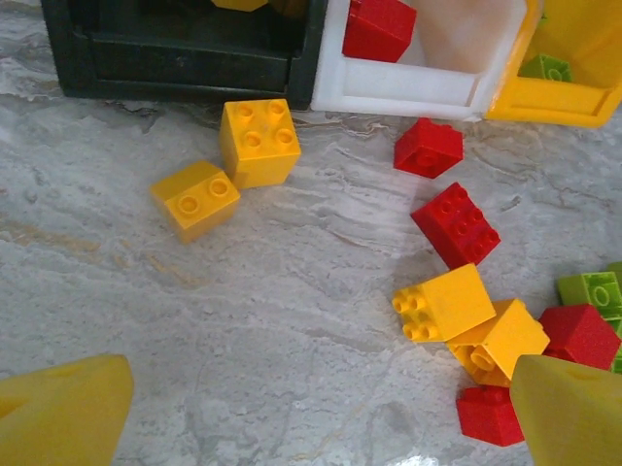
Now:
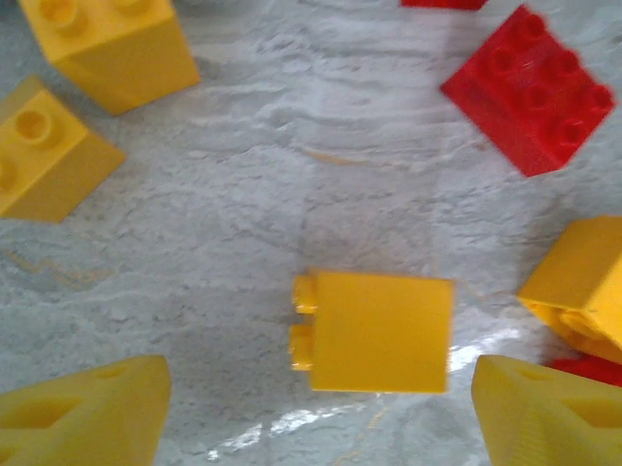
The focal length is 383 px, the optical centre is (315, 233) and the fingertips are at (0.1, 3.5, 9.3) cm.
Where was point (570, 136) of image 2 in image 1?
[477, 251]
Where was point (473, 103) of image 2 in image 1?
[428, 226]
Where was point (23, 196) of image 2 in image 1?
[197, 223]
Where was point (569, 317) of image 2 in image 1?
[475, 355]
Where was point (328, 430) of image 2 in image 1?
[325, 413]
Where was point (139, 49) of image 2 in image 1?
[276, 163]
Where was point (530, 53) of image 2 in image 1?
[459, 206]
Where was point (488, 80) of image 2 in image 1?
[437, 215]
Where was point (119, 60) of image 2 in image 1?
[264, 166]
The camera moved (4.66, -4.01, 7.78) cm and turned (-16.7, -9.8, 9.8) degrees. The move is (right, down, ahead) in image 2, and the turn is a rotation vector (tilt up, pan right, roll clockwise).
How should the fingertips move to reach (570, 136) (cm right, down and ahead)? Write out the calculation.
Same point in image 1: (477, 251)
Lens distortion: small
With the camera's turn undone = (477, 251) rotated by (16.7, 9.8, -9.8) degrees = (561, 95)
Parallax in y = 95 − 136 = -41 px
Pixels from centre = 95 − 233 = -138 px
Depth = (focal length × move down − pixels from centre × move ahead) ÷ parallax = (383 × (-4.01) − (-138) × 7.78) ÷ (-41) = (-1535.83 − (-1073.64)) ÷ (-41) = -462.19 ÷ (-41) = 11.3 cm
Right of the camera ≈ 7.7 cm
Down from the camera ≈ -2.9 cm
From the fingertips = (right, down, depth) − fingertips = (7.7, -2.9, 11.3) − (0.1, 3.5, 9.3) = (7.6, -6.4, 2.0) cm
Would the fingertips close on that exact spot? no
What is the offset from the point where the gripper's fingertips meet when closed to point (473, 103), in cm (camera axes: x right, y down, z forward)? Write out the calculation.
Same point in image 1: (428, 226)
Lens distortion: small, but there's too little parallax to triangulate reliably
Depth ≈ 13.2 cm
Right of the camera = (x − centre x) × depth ÷ focal length = (473 − 315) × 13.2 ÷ 383 = 5.4 cm
Down from the camera = (y − centre y) × depth ÷ focal length = (103 − 233) × 13.2 ÷ 383 = -4.5 cm
From the fingertips = (right, down, depth) − fingertips = (5.4, -4.5, 13.2) − (0.1, 3.5, 9.3) = (5.3, -8.0, 3.9) cm
Would the fingertips close on that exact spot? no
